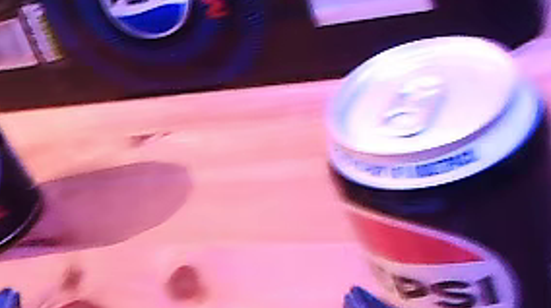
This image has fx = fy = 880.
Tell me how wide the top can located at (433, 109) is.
~0.056 m
